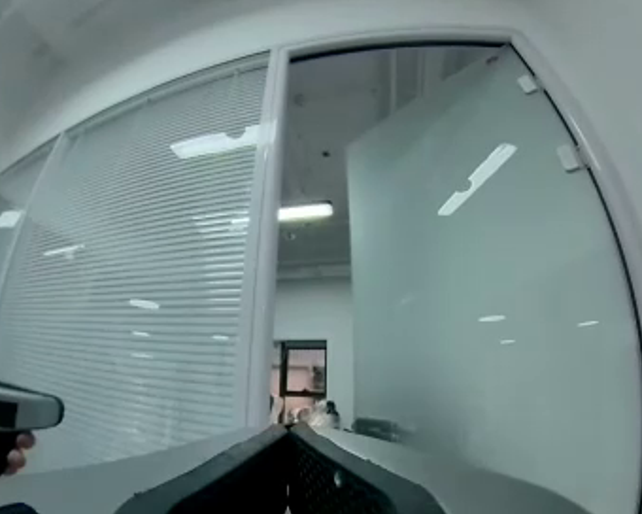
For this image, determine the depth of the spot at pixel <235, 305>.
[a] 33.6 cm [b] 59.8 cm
b
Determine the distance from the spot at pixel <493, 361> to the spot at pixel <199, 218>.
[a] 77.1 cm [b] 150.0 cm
a
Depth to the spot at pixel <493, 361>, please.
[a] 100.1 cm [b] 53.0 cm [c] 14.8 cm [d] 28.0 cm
b
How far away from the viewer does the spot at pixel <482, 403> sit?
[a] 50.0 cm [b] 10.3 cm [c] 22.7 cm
a
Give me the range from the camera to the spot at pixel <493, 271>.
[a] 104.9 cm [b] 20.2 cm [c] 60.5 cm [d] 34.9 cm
c
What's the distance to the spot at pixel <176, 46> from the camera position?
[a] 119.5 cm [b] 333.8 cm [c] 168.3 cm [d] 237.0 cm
a
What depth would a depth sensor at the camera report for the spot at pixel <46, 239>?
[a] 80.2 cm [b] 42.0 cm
a
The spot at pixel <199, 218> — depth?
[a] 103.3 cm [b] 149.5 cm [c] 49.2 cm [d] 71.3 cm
d
